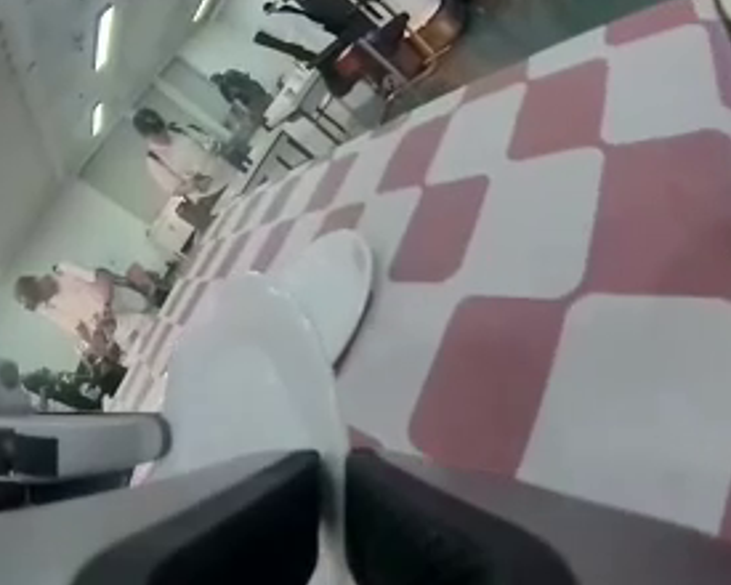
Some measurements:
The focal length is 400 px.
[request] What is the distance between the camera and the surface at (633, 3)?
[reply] 126.6cm
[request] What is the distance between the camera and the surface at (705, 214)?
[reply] 13.7cm
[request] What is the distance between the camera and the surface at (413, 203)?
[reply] 30.2cm
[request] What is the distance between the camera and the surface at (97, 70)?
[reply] 362.9cm
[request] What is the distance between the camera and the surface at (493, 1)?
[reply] 222.7cm
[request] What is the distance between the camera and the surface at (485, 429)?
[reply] 17.0cm
